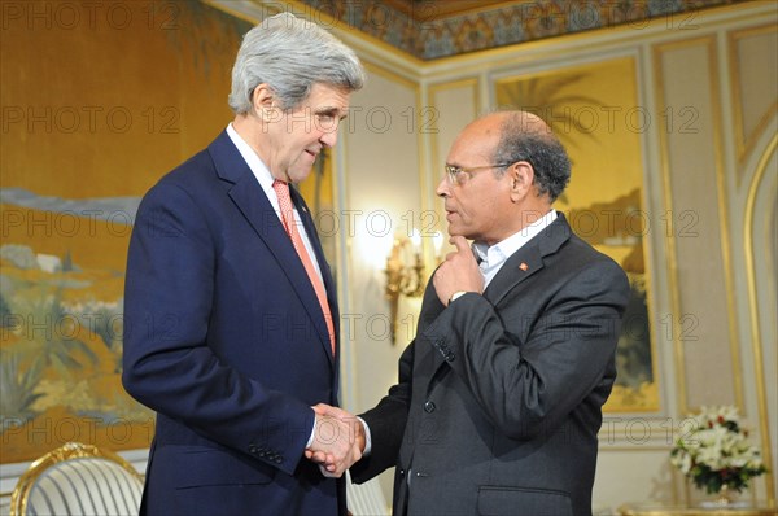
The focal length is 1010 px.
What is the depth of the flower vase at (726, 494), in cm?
625.8
